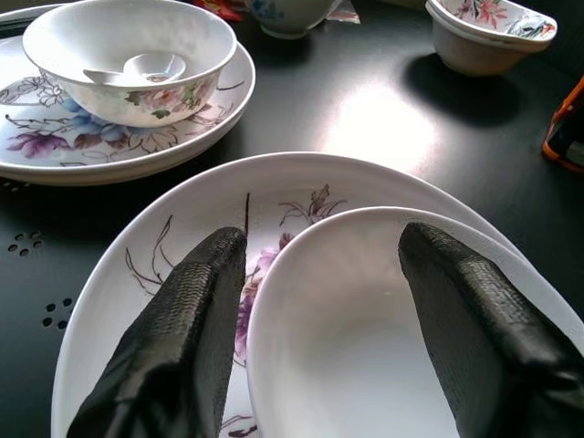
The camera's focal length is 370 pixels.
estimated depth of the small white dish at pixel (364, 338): 17.1 centimetres
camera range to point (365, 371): 16.3 centimetres
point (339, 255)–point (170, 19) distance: 24.2 centimetres
